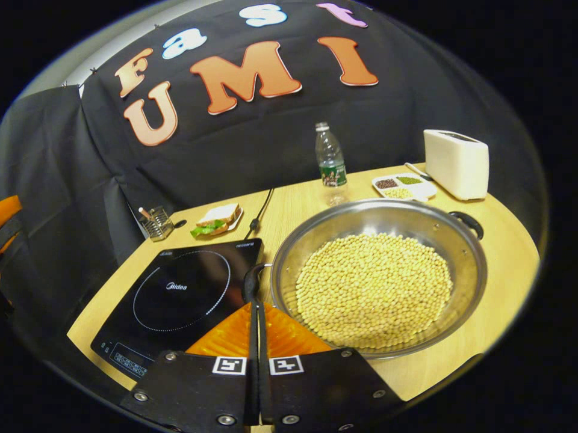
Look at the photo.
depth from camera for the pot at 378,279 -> ~22.7 cm
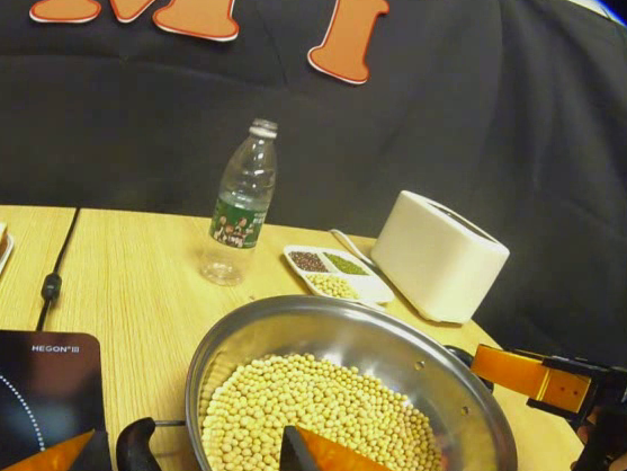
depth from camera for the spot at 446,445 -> ~25.9 cm
